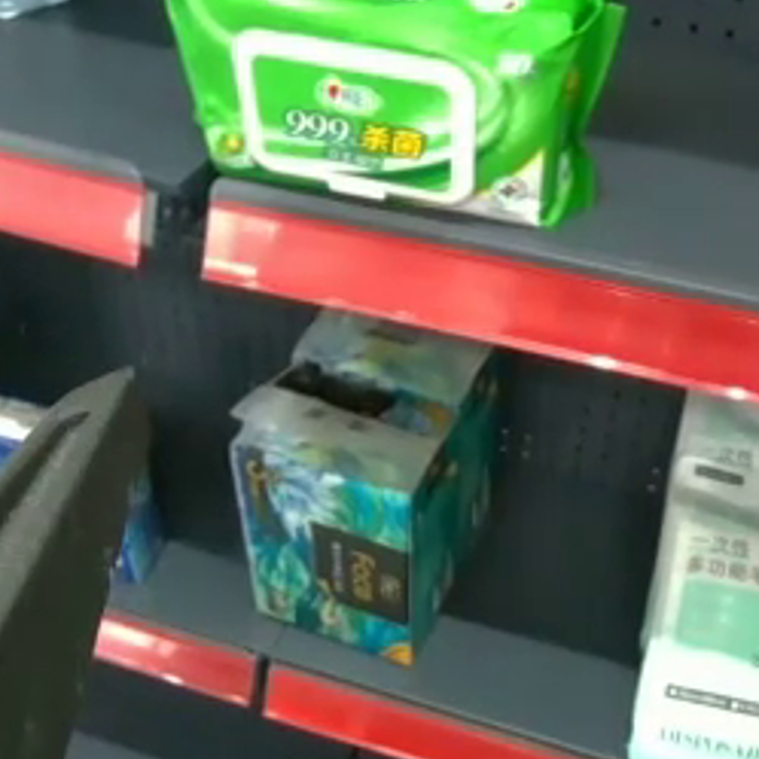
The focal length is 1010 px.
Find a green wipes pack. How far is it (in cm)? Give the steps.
Location: (391, 74)
Edges: (183, 57), (592, 101)
Span in pixels = sqrt((592 - 183)^2 + (101 - 57)^2) = 411 px
Real span: about 18.6 cm
Distance from the camera = focal length * real span / span in pixels = 1010 * 18.6 / 411 = 45.7 cm
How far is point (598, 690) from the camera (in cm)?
73.7
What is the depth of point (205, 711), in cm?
106.3
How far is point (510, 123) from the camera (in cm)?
43.5
